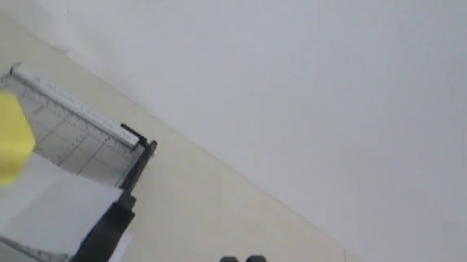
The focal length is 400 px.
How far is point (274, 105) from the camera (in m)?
0.610
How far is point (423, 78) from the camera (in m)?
0.545
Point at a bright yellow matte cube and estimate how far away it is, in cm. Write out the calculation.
Location: (10, 134)
Endpoints: (11, 94), (11, 182)
Apparent size = 182 - 94 = 88 px
Real size ≈ 7.8 cm
Distance = focal length · real size / apparent size = 400 · 7.8 / 88 = 35.5 cm
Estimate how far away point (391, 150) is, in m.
0.617
